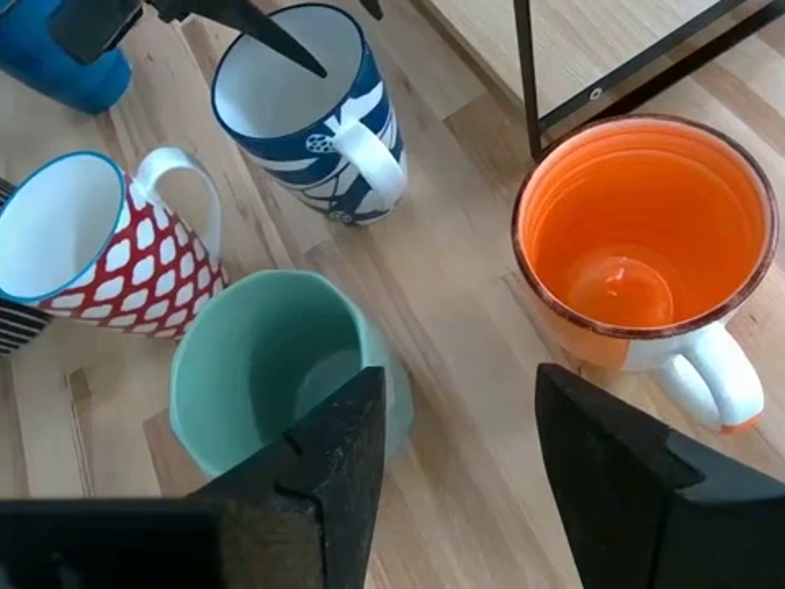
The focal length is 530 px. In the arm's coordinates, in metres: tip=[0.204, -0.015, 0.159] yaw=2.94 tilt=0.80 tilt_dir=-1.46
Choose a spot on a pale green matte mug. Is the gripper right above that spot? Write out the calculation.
Pale green matte mug: at (282, 337)
Going straight down, the gripper lands at: (540, 462)
Offset right in the image ≈ -0.119 m
Offset up in the image ≈ 0.059 m
Image right, in the arm's axes = (cos(yaw), sin(yaw)) = (cos(2.94), sin(2.94)) = (-0.980, 0.200)
Image up, in the arm's axes = (-sin(yaw), cos(yaw)) = (-0.200, -0.980)
Move = offset right × image right + offset up × image up = -0.119 × (-0.980, 0.200) + 0.059 × (-0.200, -0.980) = (0.105, -0.082) m
Goal = tip + move = (0.204, -0.015) + (0.105, -0.082) = (0.309, -0.097) m
Distance to move = √(0.105² + (-0.082)²) = 0.133 m
Lined up (within 0.02 m)? 0.133 ≥ 0.02, so no
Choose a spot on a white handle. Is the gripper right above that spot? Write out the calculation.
White handle: at (710, 382)
Going straight down, the gripper lands at: (540, 462)
Offset right in the image ≈ 0.066 m
Offset up in the image ≈ 0.019 m
Image right, in the arm's axes = (cos(yaw), sin(yaw)) = (cos(2.94), sin(2.94)) = (-0.980, 0.200)
Image up, in the arm's axes = (-sin(yaw), cos(yaw)) = (-0.200, -0.980)
Move = offset right × image right + offset up × image up = 0.066 × (-0.980, 0.200) + 0.019 × (-0.200, -0.980) = (-0.068, -0.005) m
Goal = tip + move = (0.204, -0.015) + (-0.068, -0.005) = (0.136, -0.020) m
Distance to move = √((-0.068)² + (-0.005)²) = 0.068 m
Lined up (within 0.02 m)? 0.068 ≥ 0.02, so no
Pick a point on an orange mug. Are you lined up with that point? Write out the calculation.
Orange mug: at (645, 213)
Going straight down, the gripper lands at: (540, 462)
Offset right in the image ≈ 0.058 m
Offset up in the image ≈ 0.099 m
Image right, in the arm's axes = (cos(yaw), sin(yaw)) = (cos(2.94), sin(2.94)) = (-0.980, 0.200)
Image up, in the arm's axes = (-sin(yaw), cos(yaw)) = (-0.200, -0.980)
Move = offset right × image right + offset up × image up = 0.058 × (-0.980, 0.200) + 0.099 × (-0.200, -0.980) = (-0.077, -0.085) m
Goal = tip + move = (0.204, -0.015) + (-0.077, -0.085) = (0.127, -0.100) m
Distance to move = √((-0.077)² + (-0.085)²) = 0.115 m
Lined up (within 0.02 m)? 0.115 ≥ 0.02, so no
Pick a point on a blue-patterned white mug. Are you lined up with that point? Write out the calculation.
Blue-patterned white mug: at (340, 141)
Going straight down, the gripper lands at: (540, 462)
Offset right in the image ≈ -0.070 m
Offset up in the image ≈ 0.135 m
Image right, in the arm's axes = (cos(yaw), sin(yaw)) = (cos(2.94), sin(2.94)) = (-0.980, 0.200)
Image up, in the arm's axes = (-sin(yaw), cos(yaw)) = (-0.200, -0.980)
Move = offset right × image right + offset up × image up = -0.070 × (-0.980, 0.200) + 0.135 × (-0.200, -0.980) = (0.042, -0.146) m
Goal = tip + move = (0.204, -0.015) + (0.042, -0.146) = (0.246, -0.161) m
Distance to move = √(0.042² + (-0.146)²) = 0.152 m
Lined up (within 0.02 m)? 0.152 ≥ 0.02, so no
